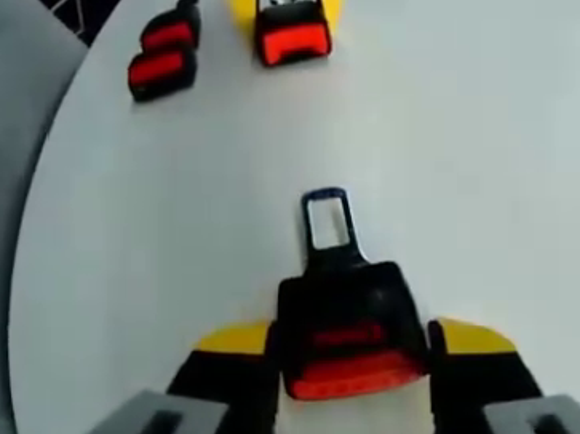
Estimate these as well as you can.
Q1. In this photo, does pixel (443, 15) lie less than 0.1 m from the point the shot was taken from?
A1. no

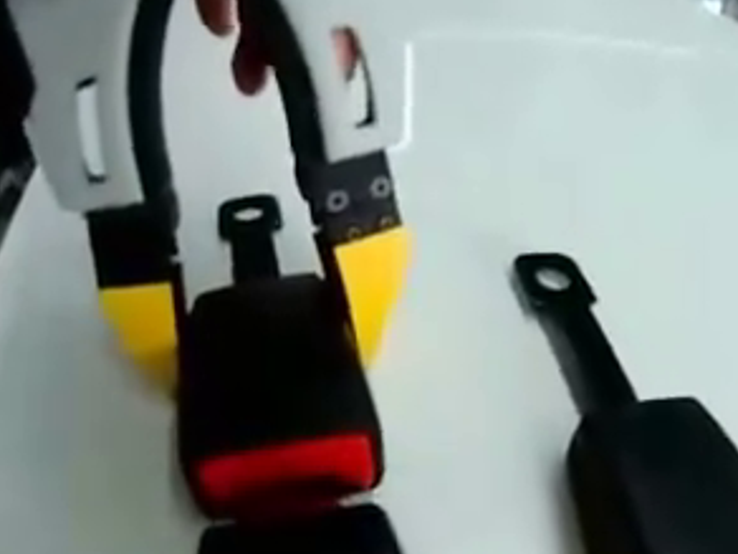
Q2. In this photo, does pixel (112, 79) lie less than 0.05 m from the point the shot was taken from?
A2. no

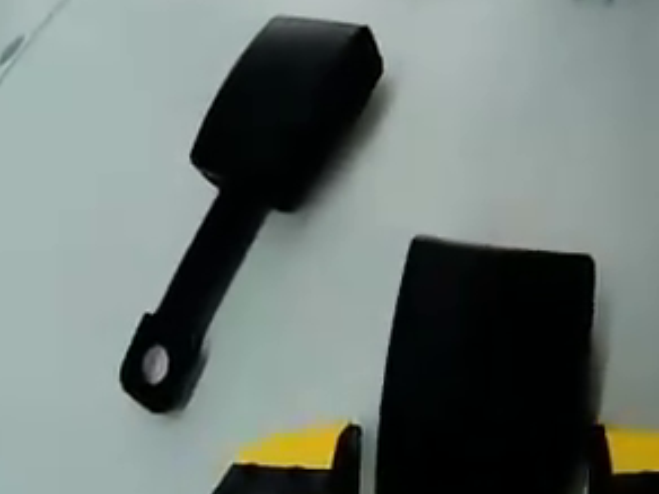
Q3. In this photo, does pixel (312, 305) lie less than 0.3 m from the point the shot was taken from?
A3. yes

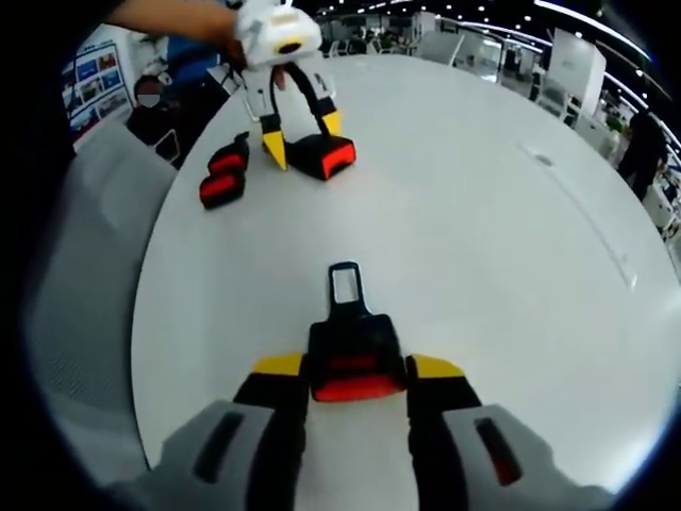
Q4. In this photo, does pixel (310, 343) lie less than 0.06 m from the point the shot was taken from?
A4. no

